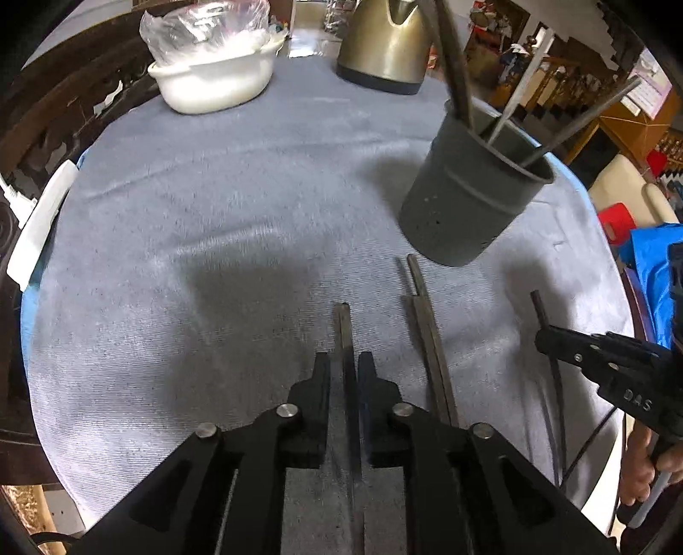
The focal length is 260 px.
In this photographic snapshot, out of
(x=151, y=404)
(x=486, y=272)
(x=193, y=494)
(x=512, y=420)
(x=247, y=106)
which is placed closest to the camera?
(x=193, y=494)

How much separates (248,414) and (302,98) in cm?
36.3

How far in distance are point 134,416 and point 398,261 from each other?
20.8 centimetres

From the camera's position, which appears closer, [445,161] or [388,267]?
[445,161]

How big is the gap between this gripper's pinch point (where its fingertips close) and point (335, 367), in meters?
0.013

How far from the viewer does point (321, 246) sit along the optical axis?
7.07 inches

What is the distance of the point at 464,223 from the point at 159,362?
0.208 metres

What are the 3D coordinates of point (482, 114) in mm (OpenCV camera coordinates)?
(95, -121, 127)

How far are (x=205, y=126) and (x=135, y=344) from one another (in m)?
0.251

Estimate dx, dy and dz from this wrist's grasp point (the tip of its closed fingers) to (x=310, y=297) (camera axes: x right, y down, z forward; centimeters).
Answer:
(-1.9, -3.2, 3.2)

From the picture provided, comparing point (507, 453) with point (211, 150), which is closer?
point (507, 453)

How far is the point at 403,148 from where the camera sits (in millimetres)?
253

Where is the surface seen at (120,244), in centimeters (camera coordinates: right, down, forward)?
(-17.8, -4.0, 15.3)

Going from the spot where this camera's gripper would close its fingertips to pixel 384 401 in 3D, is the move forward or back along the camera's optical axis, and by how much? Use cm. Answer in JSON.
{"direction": "back", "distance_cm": 5.0}

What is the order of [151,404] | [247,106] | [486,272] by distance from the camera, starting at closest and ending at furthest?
[151,404], [486,272], [247,106]

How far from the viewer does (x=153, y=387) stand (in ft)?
0.396

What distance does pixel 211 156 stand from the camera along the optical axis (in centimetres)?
20.7

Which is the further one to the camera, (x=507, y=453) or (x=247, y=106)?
(x=247, y=106)

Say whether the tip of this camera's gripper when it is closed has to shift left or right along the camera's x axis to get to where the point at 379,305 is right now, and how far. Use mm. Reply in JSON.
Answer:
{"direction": "right", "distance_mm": 25}

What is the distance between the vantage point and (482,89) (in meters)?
2.434

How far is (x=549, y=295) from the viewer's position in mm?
202

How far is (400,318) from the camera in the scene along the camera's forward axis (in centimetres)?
16.6

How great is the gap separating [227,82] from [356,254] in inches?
10.53

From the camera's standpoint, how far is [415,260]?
17.6 cm

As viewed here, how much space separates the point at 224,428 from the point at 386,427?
99 millimetres

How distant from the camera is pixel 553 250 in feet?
0.769

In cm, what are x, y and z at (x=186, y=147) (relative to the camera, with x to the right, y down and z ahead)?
(-16.3, -15.4, 21.0)
